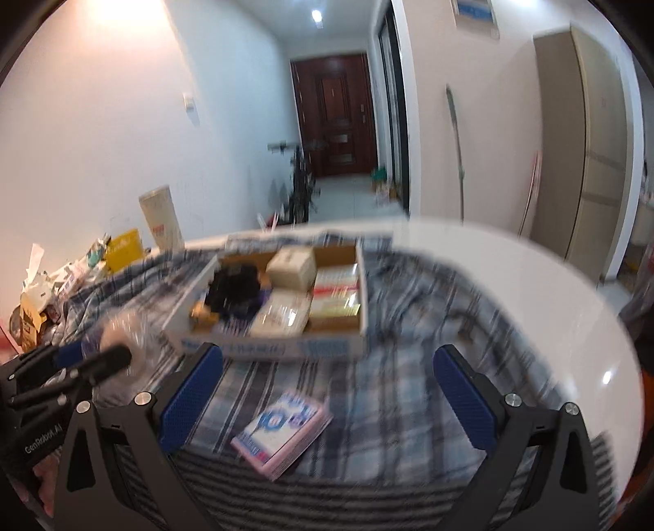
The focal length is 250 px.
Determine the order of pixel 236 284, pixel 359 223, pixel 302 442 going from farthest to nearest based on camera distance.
pixel 359 223, pixel 236 284, pixel 302 442

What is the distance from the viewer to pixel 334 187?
363.2 cm

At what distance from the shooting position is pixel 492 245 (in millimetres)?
408

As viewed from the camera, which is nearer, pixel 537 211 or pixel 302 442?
pixel 302 442

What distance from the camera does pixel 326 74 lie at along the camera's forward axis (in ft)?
9.951

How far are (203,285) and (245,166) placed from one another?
1.761 meters

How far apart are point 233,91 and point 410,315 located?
6.692ft

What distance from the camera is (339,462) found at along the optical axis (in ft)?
0.502

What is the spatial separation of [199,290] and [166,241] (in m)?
0.264

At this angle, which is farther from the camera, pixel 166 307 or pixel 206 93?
pixel 206 93

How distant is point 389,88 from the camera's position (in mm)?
2226

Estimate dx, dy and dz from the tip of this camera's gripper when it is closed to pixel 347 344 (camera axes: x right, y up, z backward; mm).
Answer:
(19, -30, -97)

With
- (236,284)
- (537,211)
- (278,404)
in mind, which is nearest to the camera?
(278,404)

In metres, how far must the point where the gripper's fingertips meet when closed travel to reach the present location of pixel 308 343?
0.107

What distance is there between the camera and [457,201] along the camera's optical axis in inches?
54.91

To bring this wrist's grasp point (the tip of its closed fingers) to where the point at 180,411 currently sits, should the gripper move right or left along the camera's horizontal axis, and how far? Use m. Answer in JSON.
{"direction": "left", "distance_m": 0.051}

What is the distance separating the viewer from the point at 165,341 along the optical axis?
0.956 feet

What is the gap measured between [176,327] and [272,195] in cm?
234.9

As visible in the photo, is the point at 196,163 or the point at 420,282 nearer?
the point at 420,282

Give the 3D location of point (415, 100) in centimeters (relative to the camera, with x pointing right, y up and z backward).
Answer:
(52.3, 100.6, -114.5)

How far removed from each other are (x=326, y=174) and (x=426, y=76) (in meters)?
3.090

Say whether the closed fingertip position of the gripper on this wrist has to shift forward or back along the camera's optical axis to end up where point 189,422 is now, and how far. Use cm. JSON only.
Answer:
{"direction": "back", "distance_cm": 6.0}

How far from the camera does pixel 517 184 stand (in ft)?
4.102

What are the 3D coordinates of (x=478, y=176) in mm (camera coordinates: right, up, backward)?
(962, 606, -1283)

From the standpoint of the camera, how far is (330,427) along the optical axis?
17.6 cm

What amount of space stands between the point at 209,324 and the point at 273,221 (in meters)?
1.480

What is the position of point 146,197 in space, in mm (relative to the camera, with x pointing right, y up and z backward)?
(-393, 166, -432)
